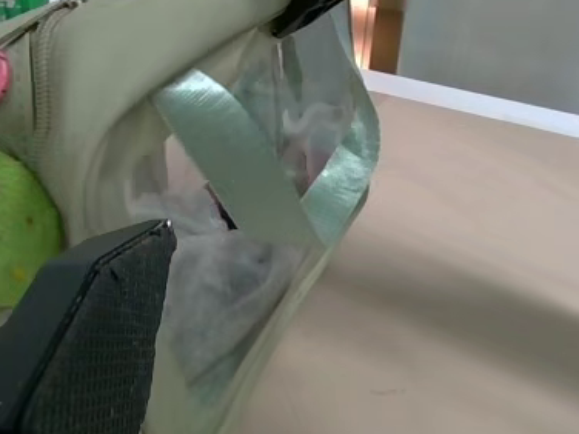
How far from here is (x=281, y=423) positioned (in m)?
0.301

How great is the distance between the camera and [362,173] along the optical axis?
342 millimetres

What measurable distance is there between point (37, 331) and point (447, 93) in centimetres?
78.9

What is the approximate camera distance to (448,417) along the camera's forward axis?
30.9cm

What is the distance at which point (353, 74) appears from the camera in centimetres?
33.9

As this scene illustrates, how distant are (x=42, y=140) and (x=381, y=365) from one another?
0.745ft

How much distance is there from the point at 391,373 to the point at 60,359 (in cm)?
29.0

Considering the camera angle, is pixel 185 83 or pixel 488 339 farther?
pixel 488 339

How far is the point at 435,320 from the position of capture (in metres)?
0.375

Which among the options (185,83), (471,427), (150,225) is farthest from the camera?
(471,427)

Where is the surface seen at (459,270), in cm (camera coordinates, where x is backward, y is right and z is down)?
(-42.2, 12.1, 3.7)

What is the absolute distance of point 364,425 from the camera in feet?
0.991

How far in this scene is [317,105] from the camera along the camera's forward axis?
12.43 inches

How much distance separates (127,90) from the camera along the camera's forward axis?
7.37 inches

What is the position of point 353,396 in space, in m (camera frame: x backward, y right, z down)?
(-0.319, 0.034, 0.094)

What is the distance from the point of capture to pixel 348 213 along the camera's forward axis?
33.2 cm

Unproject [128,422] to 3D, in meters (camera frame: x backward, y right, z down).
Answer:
(-0.081, -0.021, 0.027)

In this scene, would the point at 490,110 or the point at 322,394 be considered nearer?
the point at 322,394

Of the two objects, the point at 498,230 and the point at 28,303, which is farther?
the point at 498,230

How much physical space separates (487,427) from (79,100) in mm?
248

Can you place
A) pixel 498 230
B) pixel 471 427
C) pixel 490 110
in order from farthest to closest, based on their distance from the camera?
1. pixel 490 110
2. pixel 498 230
3. pixel 471 427

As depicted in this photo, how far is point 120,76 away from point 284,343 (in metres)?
0.207

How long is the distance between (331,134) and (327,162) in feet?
0.053
